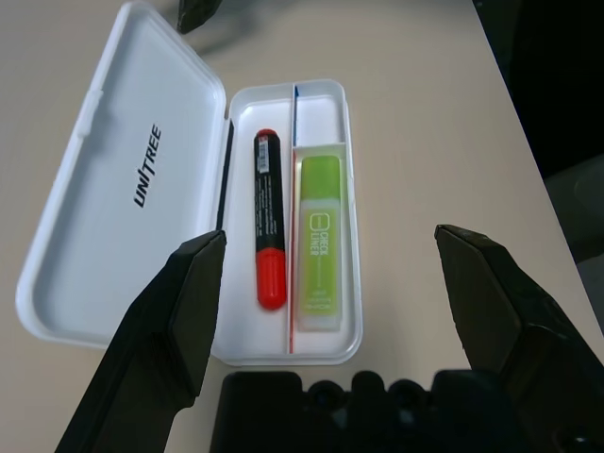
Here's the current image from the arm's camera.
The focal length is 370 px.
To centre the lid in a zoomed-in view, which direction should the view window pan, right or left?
Left.
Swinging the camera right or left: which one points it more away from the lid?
Right.
